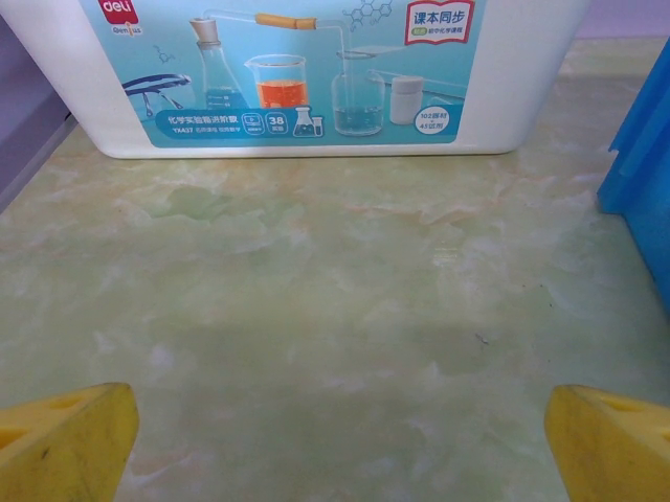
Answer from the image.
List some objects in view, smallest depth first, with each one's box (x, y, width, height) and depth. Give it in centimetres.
- blue plastic container: [599, 42, 71, 270], 19.6 cm
- white plastic storage box: [0, 0, 589, 158], 21.5 cm

